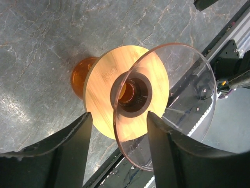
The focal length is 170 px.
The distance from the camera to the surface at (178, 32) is 0.413 m.
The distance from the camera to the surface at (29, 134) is 0.292 m.
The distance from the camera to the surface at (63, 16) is 0.287 m.
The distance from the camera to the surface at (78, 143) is 0.099 m.
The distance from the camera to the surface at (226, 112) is 0.561 m.
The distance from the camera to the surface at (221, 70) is 0.462 m.
